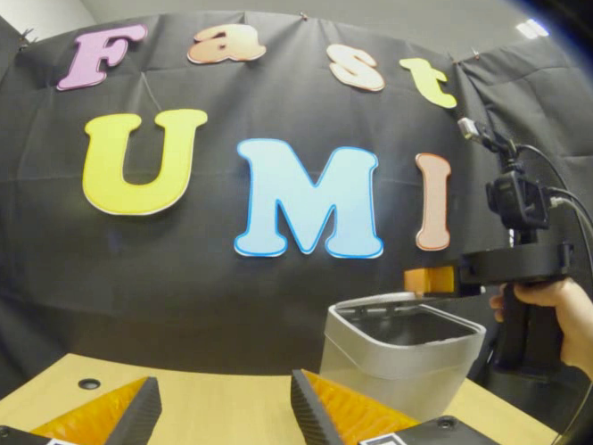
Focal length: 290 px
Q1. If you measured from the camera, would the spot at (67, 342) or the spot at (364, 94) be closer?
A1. spot at (67, 342)

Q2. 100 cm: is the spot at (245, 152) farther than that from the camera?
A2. No.

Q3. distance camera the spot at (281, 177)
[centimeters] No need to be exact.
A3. 75

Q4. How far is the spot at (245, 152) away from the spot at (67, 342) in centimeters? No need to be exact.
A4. 80

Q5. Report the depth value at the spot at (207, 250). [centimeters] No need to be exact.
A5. 68

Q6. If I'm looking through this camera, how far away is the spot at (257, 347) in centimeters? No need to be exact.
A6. 69

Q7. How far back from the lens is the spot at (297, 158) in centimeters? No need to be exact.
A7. 78

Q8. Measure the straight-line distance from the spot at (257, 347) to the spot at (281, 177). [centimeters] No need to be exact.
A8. 52

